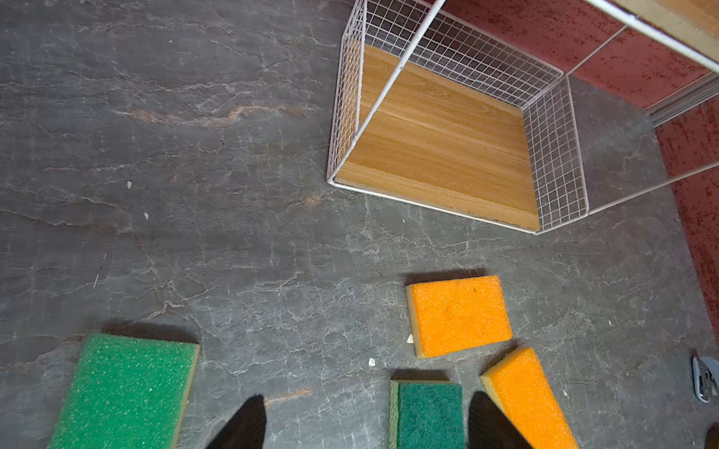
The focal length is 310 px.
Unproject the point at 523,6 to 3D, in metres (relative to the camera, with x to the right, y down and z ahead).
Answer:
(0.272, -0.337, 0.523)

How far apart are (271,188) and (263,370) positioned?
0.158 meters

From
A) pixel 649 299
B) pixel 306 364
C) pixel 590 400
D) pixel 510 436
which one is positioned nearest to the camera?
pixel 510 436

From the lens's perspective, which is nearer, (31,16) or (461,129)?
(31,16)

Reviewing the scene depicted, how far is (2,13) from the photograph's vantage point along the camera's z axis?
0.921ft

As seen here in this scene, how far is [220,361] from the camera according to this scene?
0.259 metres

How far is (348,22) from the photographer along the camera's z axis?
1.297 ft

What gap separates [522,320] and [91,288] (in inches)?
17.11

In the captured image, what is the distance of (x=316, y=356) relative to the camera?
0.939ft

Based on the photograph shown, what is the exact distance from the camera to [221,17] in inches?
14.14

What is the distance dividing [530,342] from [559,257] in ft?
0.447

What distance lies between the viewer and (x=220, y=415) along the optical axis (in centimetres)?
24.8

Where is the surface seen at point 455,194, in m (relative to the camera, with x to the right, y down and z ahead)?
(0.118, -0.035, 0.386)

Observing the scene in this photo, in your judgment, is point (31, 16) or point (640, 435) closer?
point (31, 16)

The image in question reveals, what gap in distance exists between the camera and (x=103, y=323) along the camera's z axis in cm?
24.0

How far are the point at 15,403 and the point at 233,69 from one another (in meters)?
0.310

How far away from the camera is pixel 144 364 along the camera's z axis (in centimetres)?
22.5

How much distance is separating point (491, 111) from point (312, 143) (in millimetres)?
282

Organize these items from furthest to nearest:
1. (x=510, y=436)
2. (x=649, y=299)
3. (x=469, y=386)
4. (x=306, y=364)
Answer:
(x=649, y=299) → (x=469, y=386) → (x=306, y=364) → (x=510, y=436)

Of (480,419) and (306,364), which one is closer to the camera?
(480,419)

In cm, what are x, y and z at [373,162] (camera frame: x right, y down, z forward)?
(1.5, -6.4, 35.4)

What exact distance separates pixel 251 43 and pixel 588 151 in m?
0.565

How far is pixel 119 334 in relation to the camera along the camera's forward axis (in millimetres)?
241
